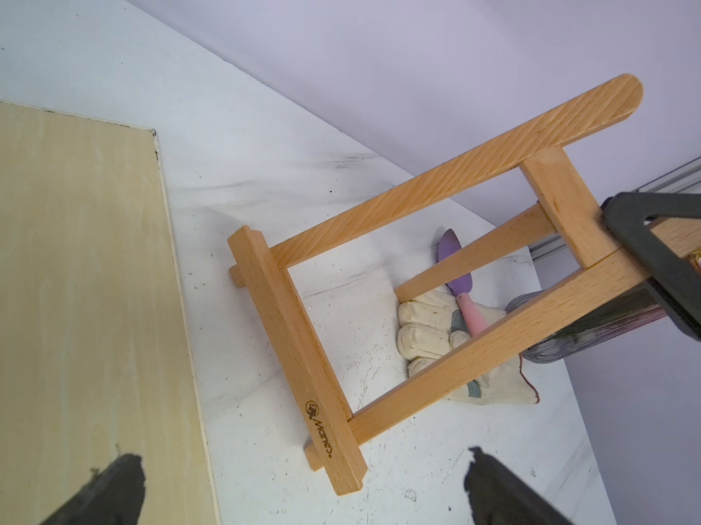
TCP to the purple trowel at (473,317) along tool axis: 31.3 centimetres.
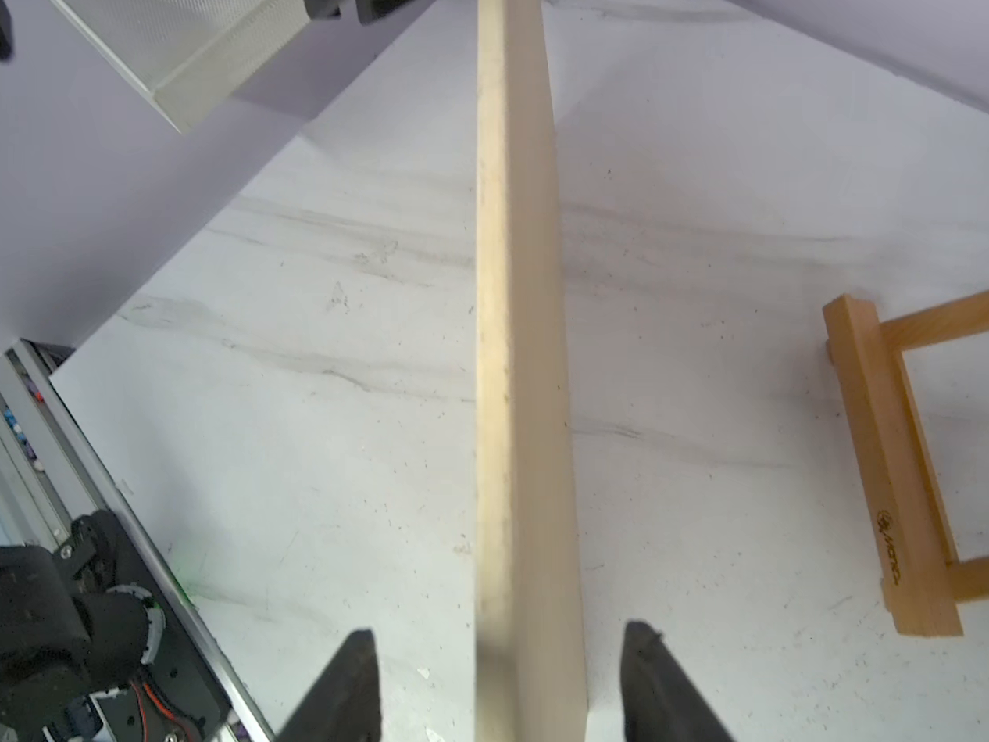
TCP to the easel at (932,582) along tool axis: 14.9 centimetres.
